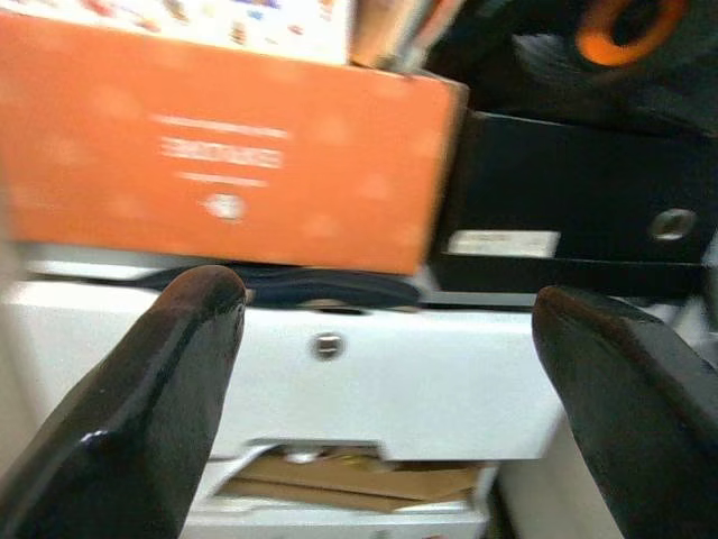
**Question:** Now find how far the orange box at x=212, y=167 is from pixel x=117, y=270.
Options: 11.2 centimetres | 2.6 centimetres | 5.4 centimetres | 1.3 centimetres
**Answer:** 11.2 centimetres

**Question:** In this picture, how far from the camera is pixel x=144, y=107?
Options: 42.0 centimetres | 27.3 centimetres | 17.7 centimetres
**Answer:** 27.3 centimetres

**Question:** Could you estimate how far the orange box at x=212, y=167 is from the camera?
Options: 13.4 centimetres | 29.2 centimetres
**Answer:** 29.2 centimetres

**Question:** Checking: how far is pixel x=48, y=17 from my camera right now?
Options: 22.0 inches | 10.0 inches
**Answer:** 10.0 inches

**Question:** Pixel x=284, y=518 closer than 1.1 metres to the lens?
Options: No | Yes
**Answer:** Yes

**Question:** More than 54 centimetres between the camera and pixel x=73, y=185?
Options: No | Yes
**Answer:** No

